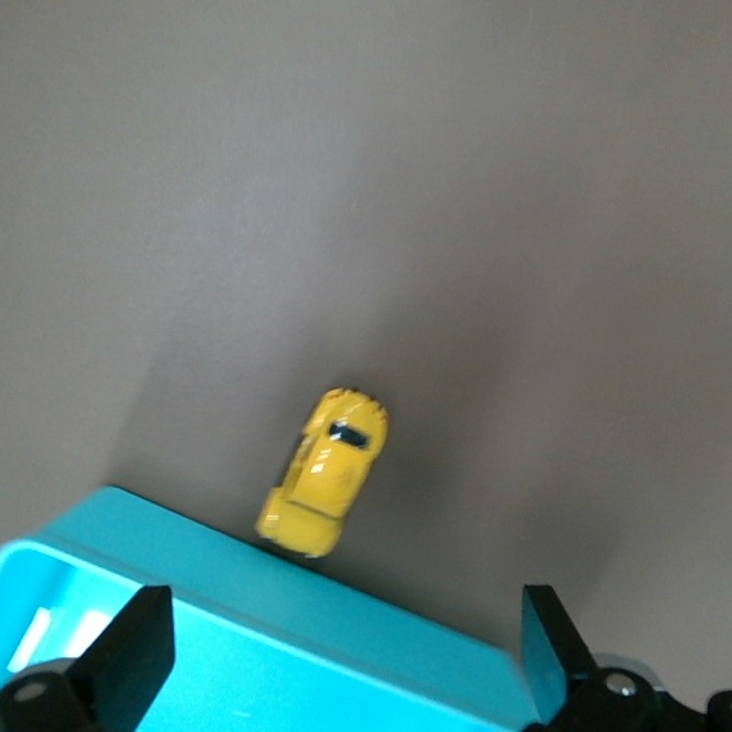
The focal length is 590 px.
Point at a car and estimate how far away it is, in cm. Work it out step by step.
Location: (324, 475)
Endpoints: (288, 549), (362, 393)
Span in pixels = √((362 − 288)² + (549 − 393)²) = 173 px
Real span ≈ 10.5 cm
Distance from the camera = focal length × real span / span in pixels = 590 × 10.5 / 173 = 35.8 cm
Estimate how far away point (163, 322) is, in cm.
34.9
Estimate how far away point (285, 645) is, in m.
0.285
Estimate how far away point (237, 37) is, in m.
0.328
